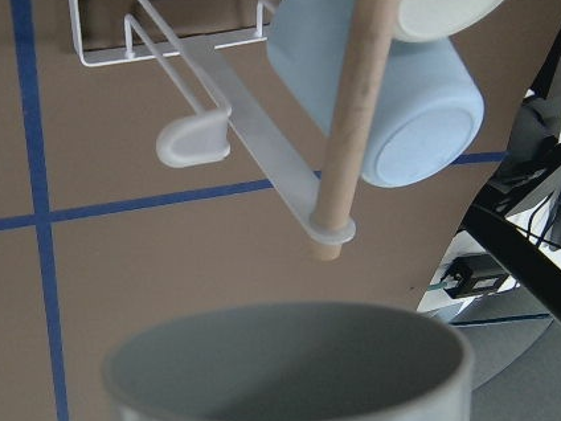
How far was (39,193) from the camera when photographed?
0.378 m

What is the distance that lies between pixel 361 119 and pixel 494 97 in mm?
353

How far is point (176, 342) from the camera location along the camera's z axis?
0.119 metres

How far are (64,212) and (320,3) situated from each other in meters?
0.228

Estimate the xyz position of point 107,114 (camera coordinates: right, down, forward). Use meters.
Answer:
(-0.104, -0.058, 0.364)

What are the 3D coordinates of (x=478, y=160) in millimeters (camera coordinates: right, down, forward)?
(177, -44, 564)

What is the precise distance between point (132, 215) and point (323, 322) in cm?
32.3

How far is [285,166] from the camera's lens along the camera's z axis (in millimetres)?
262

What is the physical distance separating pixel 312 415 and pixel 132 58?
26.1cm

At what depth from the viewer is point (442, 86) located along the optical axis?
238 millimetres

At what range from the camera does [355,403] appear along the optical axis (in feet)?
0.386

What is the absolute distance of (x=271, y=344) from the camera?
12.3 centimetres

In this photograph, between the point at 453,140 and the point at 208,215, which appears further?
the point at 208,215

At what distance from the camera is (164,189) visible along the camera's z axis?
42.4 centimetres

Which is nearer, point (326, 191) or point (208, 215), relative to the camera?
point (326, 191)

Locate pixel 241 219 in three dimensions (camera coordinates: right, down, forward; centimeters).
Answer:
(-3.1, 0.7, 47.8)

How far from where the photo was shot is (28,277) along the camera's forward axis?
1.374 ft

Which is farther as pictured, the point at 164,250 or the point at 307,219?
the point at 164,250

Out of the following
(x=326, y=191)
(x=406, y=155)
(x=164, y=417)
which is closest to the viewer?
(x=164, y=417)

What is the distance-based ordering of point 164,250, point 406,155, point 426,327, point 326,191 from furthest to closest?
point 164,250
point 406,155
point 326,191
point 426,327

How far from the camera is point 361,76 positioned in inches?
7.63

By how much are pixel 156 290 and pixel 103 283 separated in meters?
0.048
